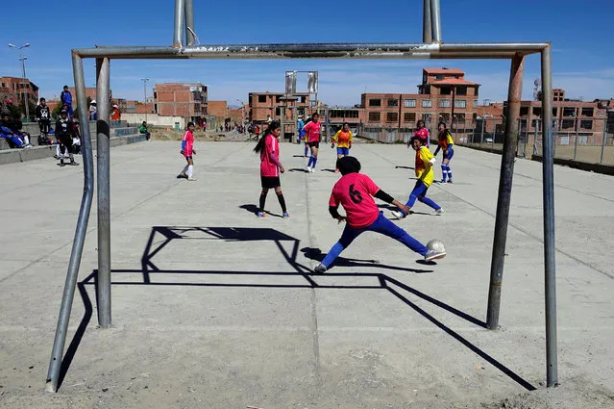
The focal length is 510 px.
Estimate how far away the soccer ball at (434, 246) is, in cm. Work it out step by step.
Opposite edges: (426, 244), (445, 250)
True size ≈ 24.6 cm
Size in the image = √((445 - 426)² + (250 - 244)²) = 20 px
Distance = focal length · true size / size in the image = 510 · 24.6 / 20 = 627.3 cm
